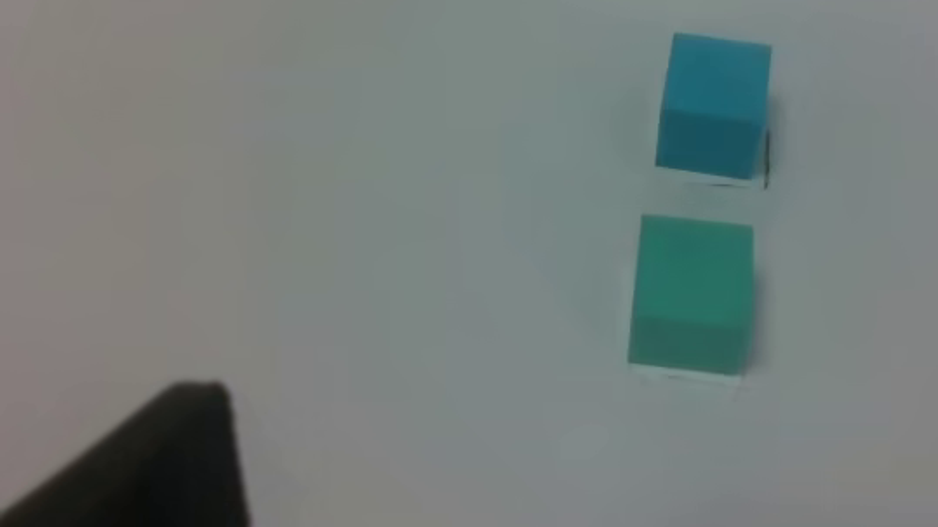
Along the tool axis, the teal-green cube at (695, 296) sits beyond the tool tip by 212mm.
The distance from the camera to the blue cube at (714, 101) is 412mm.
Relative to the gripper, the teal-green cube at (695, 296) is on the right.
